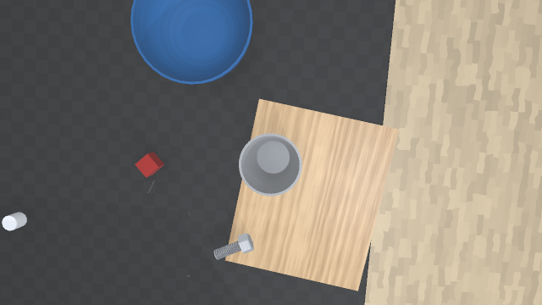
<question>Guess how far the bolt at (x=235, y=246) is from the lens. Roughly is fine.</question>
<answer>52 centimeters</answer>
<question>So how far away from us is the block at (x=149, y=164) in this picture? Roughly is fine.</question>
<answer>51 centimeters</answer>
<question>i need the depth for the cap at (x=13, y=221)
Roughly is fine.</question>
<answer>53 centimeters</answer>
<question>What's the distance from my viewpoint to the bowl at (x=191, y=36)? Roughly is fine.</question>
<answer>51 centimeters</answer>
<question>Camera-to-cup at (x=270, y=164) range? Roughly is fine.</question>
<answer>52 centimeters</answer>
